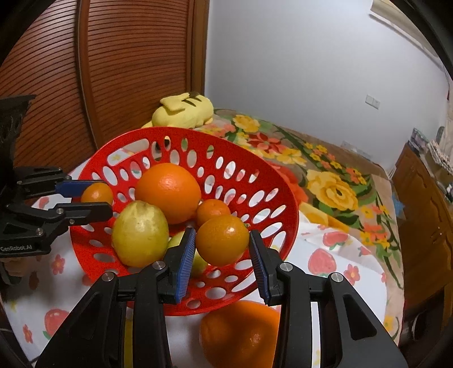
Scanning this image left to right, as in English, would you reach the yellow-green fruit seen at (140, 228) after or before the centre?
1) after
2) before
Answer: 2
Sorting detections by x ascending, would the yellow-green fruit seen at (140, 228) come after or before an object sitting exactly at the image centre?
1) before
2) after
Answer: 1
